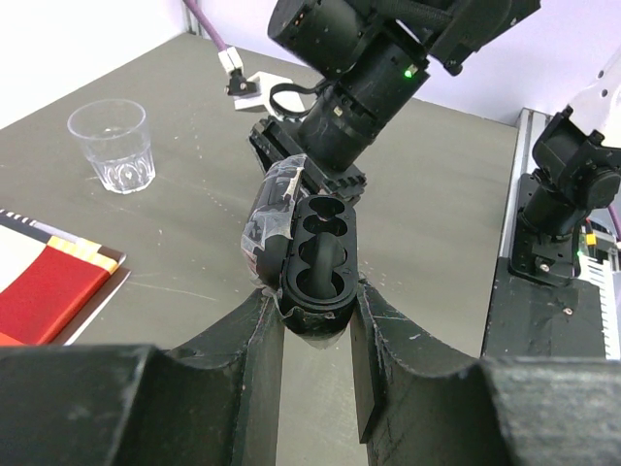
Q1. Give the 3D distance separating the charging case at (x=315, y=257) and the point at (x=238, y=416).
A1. 0.061m.

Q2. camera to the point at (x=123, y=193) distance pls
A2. 0.480m.

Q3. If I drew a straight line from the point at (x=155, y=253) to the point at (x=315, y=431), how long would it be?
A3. 0.253m.

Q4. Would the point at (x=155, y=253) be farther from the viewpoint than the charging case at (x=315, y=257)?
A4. Yes.

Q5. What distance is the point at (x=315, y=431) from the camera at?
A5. 0.315m.

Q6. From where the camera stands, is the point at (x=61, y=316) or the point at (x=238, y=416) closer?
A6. The point at (x=238, y=416).

